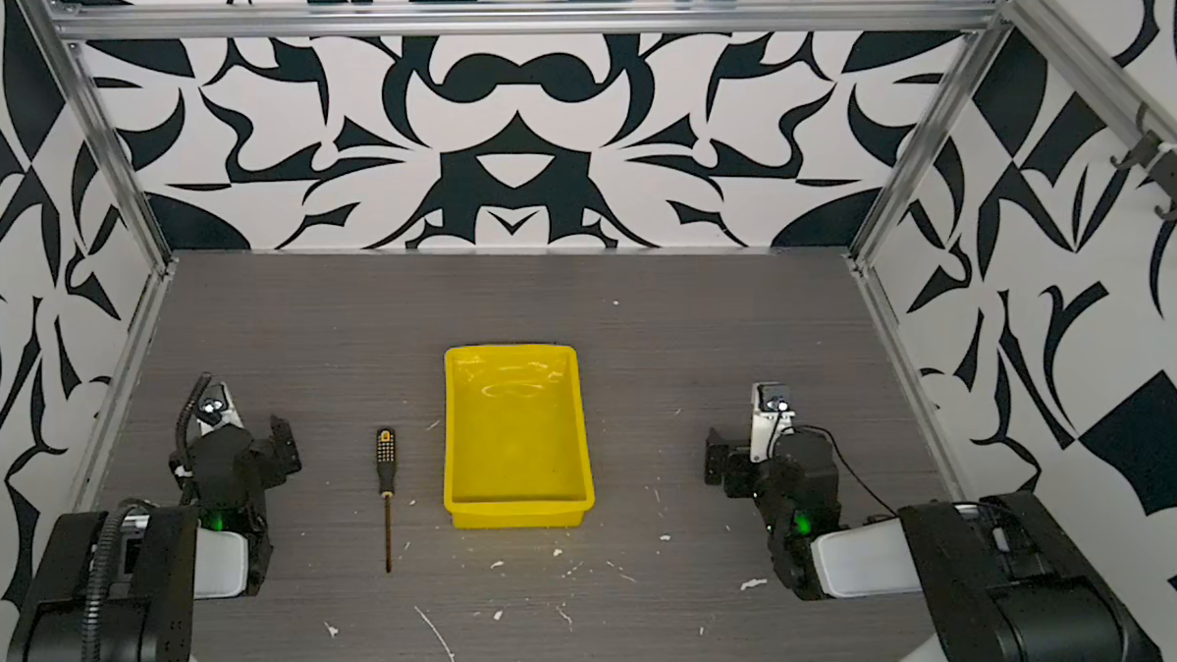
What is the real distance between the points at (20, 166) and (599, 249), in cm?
85.6
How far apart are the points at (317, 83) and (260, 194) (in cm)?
23.3
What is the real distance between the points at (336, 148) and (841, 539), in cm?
85.4
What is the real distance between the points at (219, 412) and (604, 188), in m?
0.693
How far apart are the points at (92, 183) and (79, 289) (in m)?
0.166
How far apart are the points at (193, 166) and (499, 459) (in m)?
0.655
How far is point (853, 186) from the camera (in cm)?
119.0
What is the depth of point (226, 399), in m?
0.842
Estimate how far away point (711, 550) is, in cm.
91.8
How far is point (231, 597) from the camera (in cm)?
66.9
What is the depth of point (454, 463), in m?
0.911
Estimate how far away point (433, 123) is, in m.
1.096
